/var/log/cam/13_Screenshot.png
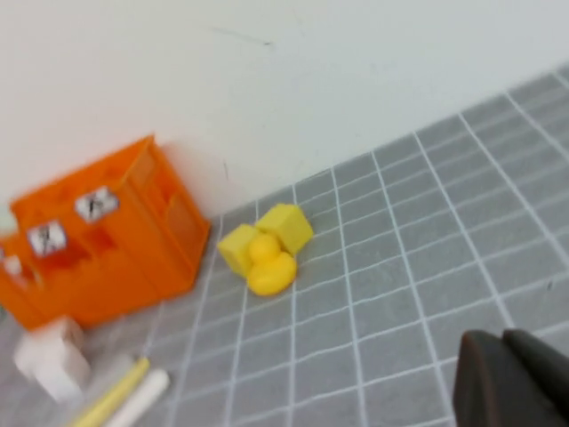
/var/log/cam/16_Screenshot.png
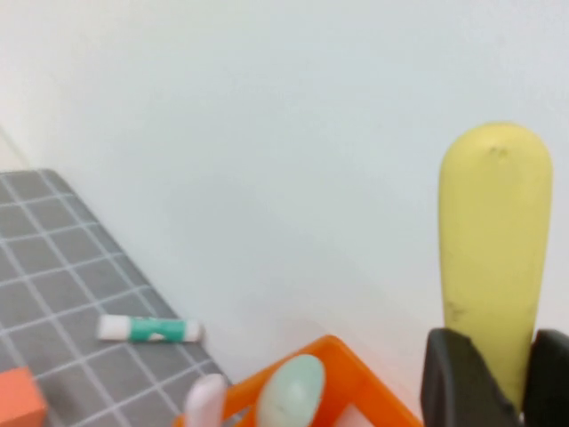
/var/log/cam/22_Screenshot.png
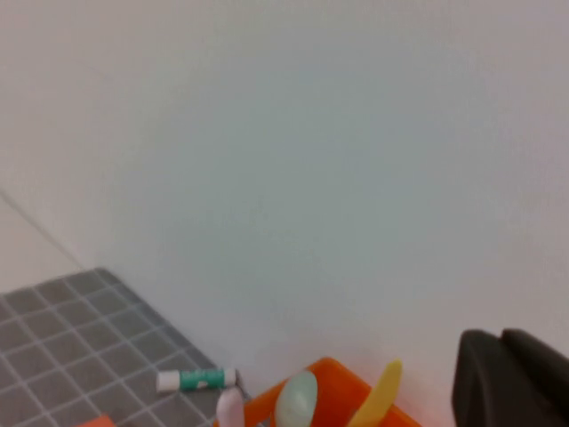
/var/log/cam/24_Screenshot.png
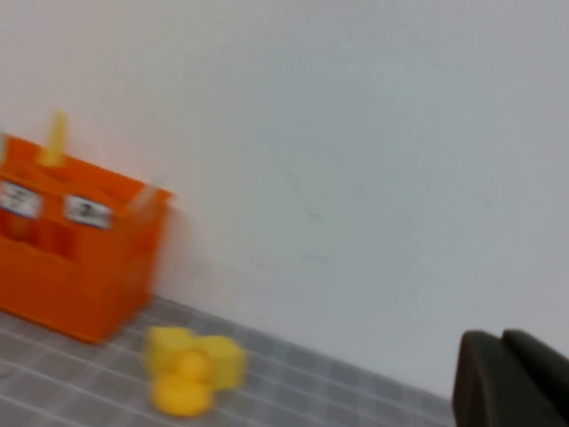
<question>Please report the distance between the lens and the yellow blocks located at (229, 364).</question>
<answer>0.496 m</answer>
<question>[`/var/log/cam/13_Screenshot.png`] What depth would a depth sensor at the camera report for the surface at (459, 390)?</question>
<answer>0.115 m</answer>
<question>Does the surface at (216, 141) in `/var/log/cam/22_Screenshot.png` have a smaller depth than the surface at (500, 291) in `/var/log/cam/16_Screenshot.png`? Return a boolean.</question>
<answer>False</answer>
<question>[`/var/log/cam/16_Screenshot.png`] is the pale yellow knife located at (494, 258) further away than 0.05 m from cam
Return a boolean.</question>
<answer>True</answer>
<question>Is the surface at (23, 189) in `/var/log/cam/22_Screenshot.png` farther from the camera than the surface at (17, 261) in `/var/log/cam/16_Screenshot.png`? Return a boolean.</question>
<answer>True</answer>
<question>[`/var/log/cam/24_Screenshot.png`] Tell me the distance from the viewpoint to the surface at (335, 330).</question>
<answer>0.638 m</answer>
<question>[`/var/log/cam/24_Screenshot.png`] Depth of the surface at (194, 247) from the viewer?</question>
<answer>0.652 m</answer>
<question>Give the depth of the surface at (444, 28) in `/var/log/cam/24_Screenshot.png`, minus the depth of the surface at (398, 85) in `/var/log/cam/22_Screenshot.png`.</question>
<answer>0.146 m</answer>
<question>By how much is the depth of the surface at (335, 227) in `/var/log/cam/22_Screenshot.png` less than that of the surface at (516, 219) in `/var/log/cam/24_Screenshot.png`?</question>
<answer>0.101 m</answer>
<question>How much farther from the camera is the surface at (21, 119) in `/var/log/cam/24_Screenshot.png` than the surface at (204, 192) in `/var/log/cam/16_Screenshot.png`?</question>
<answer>0.197 m</answer>
